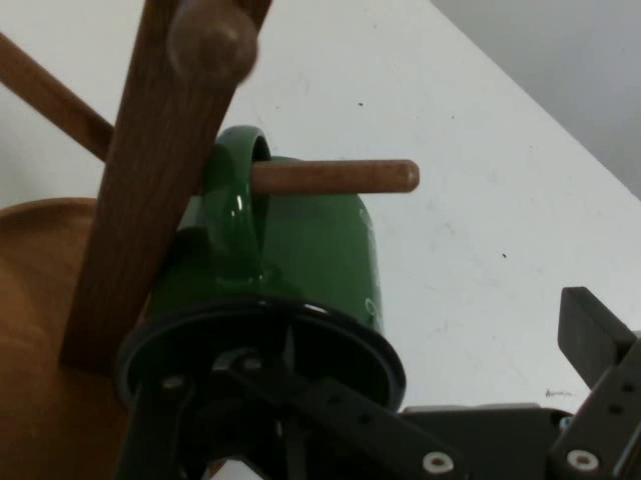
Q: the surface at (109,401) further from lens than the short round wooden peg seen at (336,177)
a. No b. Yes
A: b. Yes
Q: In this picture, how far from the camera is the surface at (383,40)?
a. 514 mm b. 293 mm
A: a. 514 mm
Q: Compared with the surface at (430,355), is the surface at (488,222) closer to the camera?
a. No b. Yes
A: a. No
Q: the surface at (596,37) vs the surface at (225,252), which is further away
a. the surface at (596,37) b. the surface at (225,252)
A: a. the surface at (596,37)
